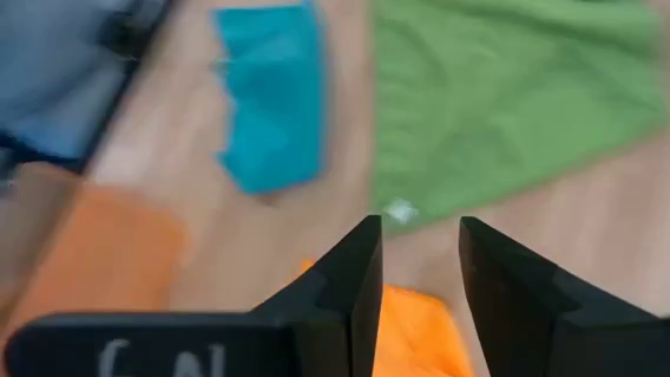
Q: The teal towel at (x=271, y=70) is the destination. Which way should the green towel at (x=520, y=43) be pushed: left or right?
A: Left.
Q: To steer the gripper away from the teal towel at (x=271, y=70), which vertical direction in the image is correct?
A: Down.
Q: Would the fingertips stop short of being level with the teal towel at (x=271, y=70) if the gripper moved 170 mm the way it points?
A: Yes.
